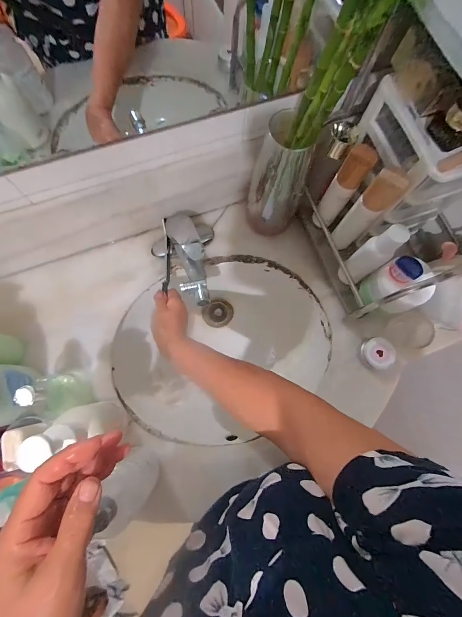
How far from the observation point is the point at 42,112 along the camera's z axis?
60.3 cm

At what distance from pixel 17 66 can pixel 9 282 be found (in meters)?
0.46

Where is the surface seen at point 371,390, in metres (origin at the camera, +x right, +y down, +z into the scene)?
(0.246, 0.143, 0.489)

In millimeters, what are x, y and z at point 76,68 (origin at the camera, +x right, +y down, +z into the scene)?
(-390, -606, 697)

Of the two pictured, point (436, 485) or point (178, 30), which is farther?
point (178, 30)

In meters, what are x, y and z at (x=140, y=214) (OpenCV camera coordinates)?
(-0.171, -0.178, 0.521)

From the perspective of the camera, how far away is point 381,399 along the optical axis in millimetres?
488

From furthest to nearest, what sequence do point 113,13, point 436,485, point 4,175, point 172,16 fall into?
point 172,16, point 113,13, point 4,175, point 436,485

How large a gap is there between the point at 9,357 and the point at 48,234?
0.693ft

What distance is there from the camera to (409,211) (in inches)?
16.49

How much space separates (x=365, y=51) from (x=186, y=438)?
1.911 feet

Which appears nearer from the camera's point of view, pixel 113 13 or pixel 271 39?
pixel 271 39

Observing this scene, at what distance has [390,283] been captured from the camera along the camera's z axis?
409mm

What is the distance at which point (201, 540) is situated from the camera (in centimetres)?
30.4

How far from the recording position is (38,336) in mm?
510

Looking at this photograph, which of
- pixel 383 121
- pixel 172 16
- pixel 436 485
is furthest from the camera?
pixel 172 16

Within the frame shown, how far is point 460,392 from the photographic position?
56.2cm

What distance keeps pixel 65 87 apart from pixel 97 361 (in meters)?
0.68

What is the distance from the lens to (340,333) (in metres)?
0.52

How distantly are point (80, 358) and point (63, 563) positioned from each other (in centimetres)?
36.9

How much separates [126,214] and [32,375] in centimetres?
31.5

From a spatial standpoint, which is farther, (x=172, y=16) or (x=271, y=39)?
(x=172, y=16)

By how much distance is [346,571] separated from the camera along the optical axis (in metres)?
0.17
